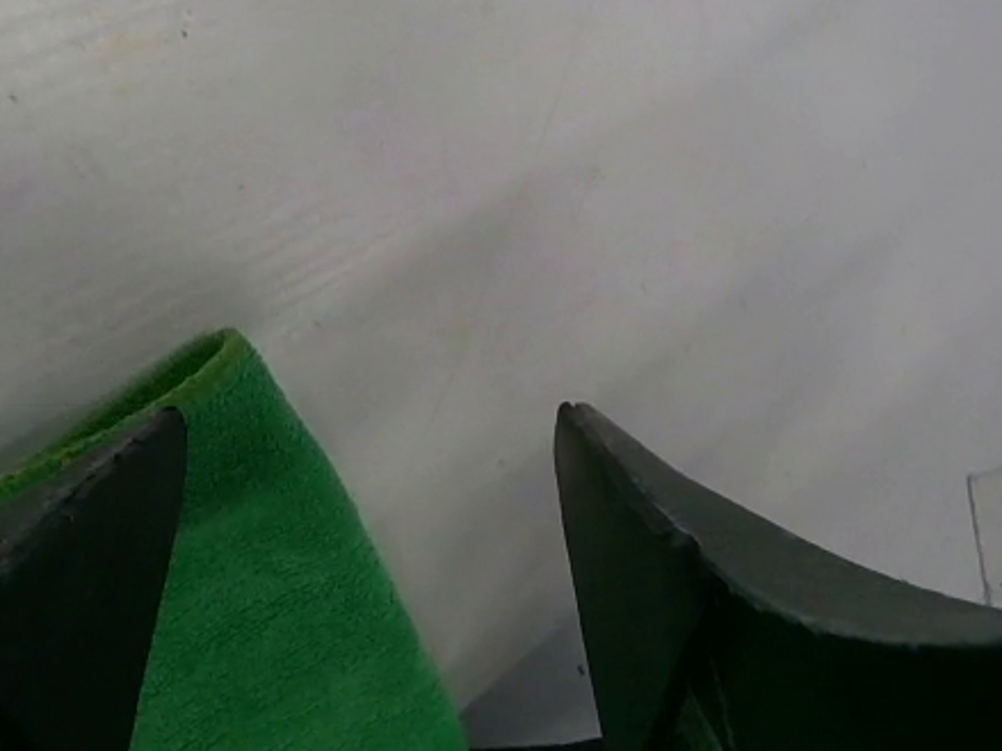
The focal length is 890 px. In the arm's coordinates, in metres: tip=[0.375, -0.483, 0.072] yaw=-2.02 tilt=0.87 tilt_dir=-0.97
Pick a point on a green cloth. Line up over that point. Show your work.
Green cloth: at (293, 692)
Spot straight below the gripper: (278, 367)
Offset right in the picture ≈ 0.004 m
Offset up in the picture ≈ -0.075 m
Picture right, in the arm's axes = (cos(yaw), sin(yaw)) = (cos(-2.02), sin(-2.02)) = (-0.434, -0.901)
Picture up, in the arm's axes = (-sin(yaw), cos(yaw)) = (0.901, -0.434)
Move = offset right · picture right + offset up · picture up = 0.004 · (-0.434, -0.901) + (-0.075) · (0.901, -0.434) = (-0.069, 0.029) m
New position = tip + move = (0.375, -0.483) + (-0.069, 0.029) = (0.306, -0.454) m
Length of the move = √((-0.069)² + 0.029²) = 0.075 m
Lined up before the move (within 0.02 m)? 0.075 ≥ 0.02, so no
